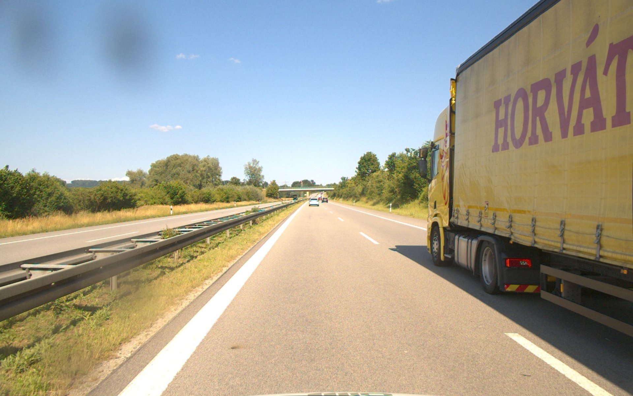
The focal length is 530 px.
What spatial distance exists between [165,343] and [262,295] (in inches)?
113

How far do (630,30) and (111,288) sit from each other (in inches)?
305

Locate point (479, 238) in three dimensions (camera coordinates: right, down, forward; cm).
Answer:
(285, 75, 960)

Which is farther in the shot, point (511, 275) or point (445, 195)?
point (445, 195)

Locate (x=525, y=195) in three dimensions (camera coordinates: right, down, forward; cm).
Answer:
(283, 1, 740)

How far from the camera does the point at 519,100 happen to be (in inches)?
301

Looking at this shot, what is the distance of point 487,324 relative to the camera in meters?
6.54

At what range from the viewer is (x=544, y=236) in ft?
22.2

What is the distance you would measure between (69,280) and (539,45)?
21.3 ft

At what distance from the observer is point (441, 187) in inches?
485

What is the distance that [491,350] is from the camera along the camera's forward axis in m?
5.37

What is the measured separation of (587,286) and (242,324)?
4.01 m

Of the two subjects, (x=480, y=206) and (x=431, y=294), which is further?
(x=480, y=206)

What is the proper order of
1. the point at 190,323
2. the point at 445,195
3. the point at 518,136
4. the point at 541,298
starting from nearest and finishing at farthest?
the point at 190,323 < the point at 541,298 < the point at 518,136 < the point at 445,195

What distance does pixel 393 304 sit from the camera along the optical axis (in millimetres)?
7611

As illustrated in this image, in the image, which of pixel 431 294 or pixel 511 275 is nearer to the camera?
pixel 511 275

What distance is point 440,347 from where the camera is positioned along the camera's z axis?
17.8ft

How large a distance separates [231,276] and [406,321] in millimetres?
4537

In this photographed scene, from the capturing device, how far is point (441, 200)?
487 inches

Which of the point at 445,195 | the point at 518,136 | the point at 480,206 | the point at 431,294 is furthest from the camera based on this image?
the point at 445,195

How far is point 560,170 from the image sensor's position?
20.9ft

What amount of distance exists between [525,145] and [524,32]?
5.10 feet

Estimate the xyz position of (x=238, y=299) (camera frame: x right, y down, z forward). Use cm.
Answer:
(-124, 148, 791)
